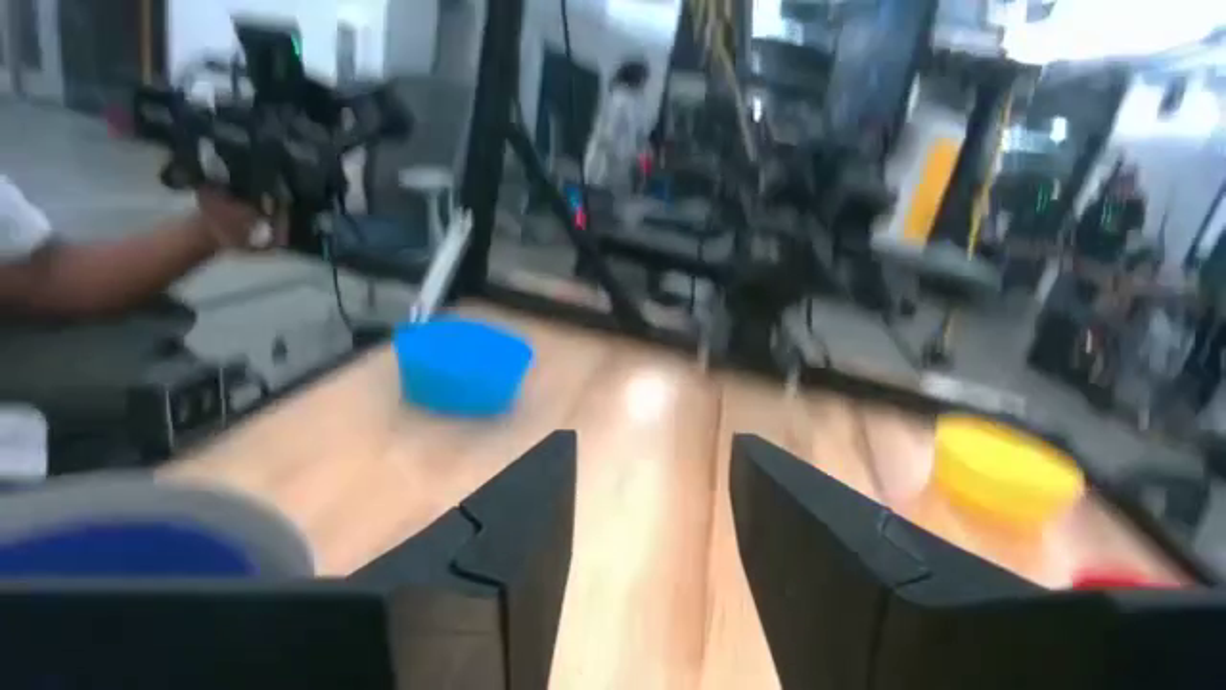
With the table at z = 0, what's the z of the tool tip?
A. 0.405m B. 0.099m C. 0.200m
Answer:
C
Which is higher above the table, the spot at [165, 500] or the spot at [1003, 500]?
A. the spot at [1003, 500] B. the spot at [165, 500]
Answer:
B
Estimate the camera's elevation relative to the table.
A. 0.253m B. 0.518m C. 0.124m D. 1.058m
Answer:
A
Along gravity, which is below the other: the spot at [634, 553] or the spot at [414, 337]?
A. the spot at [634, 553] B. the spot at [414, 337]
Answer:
A
